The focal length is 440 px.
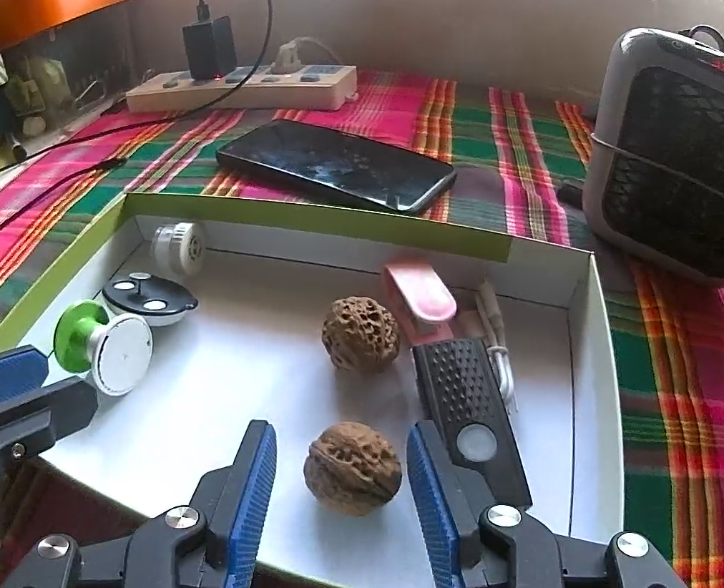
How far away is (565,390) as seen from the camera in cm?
16.7

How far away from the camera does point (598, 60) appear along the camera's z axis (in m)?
0.411

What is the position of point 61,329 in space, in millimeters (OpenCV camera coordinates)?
(-124, 13, 152)

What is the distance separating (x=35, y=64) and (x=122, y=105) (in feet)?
0.475

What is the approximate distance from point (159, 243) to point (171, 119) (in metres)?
0.277

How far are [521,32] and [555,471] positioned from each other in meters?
0.476

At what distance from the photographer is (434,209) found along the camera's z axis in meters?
0.263

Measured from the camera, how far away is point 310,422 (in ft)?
0.523

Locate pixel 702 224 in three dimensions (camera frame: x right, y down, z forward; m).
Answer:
(0.187, -0.041, 0.187)

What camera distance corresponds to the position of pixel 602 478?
0.381 ft

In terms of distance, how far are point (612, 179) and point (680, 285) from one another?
0.079m

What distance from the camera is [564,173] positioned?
12.19 inches

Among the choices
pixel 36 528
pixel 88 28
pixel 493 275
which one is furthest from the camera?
pixel 88 28

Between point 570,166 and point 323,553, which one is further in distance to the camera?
point 570,166

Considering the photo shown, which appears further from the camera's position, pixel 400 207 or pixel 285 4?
pixel 285 4

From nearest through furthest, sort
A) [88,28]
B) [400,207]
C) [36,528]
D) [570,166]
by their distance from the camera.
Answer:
[36,528] → [400,207] → [570,166] → [88,28]

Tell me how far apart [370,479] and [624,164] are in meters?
0.204

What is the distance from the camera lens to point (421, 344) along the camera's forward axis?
15.8 cm

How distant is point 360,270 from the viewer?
0.215 meters

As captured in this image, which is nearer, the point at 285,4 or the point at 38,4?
the point at 38,4

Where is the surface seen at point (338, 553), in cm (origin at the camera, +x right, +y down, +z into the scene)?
(-0.7, 8.3, 12.4)

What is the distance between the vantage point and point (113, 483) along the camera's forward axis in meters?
0.136

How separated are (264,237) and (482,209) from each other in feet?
0.443
